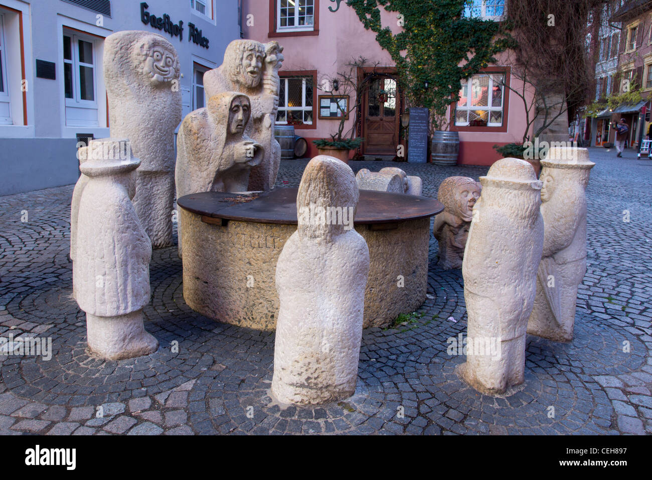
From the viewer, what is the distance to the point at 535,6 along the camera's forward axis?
1355 cm

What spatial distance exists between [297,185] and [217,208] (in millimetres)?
6178

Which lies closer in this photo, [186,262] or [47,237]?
[186,262]

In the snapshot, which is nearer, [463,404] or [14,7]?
[463,404]

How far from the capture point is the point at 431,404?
282 centimetres

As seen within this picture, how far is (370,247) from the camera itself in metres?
3.70

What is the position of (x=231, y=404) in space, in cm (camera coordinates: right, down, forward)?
(-52, 90, 276)

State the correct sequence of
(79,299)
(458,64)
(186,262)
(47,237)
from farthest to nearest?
(458,64) > (47,237) > (186,262) > (79,299)

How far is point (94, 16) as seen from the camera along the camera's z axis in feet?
31.8

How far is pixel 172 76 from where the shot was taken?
5285 mm

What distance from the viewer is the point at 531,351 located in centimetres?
351

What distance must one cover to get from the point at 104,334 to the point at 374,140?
14393mm

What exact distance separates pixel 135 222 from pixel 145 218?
8.57 feet

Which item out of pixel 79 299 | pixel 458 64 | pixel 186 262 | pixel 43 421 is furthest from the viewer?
pixel 458 64

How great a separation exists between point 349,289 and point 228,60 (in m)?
3.86

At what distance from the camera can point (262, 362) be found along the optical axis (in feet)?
10.7

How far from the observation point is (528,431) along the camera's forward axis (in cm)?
261

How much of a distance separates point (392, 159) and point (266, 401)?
1382 centimetres

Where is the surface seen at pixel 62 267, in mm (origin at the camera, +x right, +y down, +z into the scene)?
(-2653, 280, 5059)

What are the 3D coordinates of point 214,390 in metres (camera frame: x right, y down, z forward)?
(-0.64, 0.87, 2.90)

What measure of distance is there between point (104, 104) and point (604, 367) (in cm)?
1020

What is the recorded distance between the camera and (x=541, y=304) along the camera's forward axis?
146 inches

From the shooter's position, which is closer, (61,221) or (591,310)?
(591,310)
